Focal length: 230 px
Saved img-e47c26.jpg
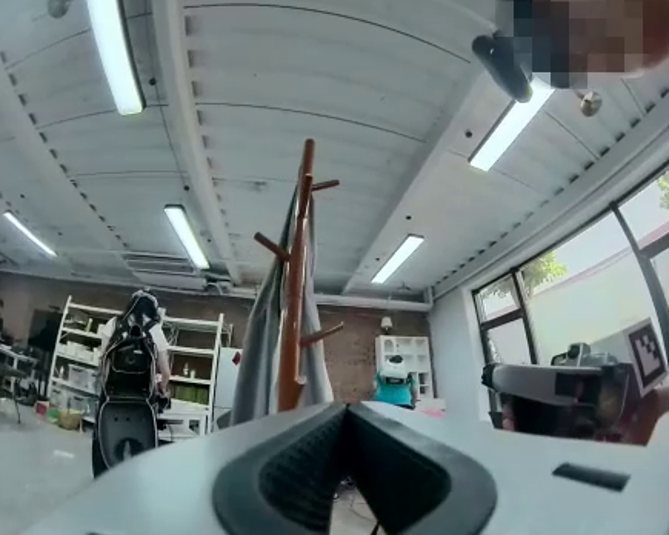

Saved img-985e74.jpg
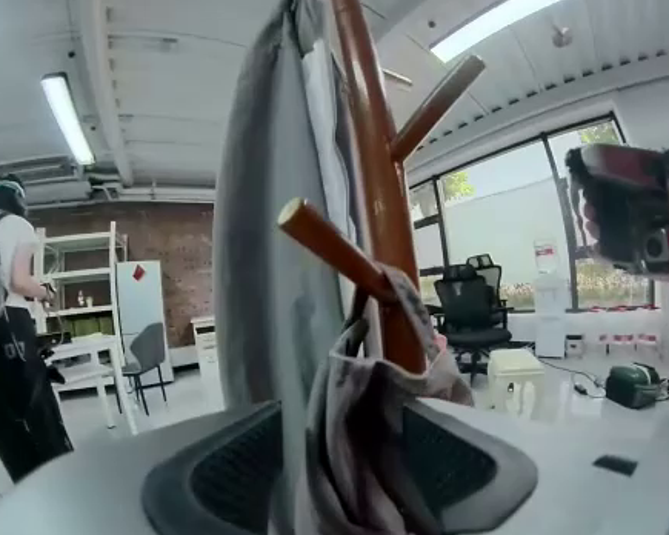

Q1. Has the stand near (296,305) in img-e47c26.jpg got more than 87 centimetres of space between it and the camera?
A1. no

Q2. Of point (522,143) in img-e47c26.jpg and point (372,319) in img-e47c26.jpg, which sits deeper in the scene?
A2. point (372,319) in img-e47c26.jpg

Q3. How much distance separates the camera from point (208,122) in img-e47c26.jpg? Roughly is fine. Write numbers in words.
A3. one hundred sixty-one centimetres

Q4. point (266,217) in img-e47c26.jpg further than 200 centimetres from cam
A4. yes

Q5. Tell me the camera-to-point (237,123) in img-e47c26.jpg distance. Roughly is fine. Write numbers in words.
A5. one hundred sixty-five centimetres

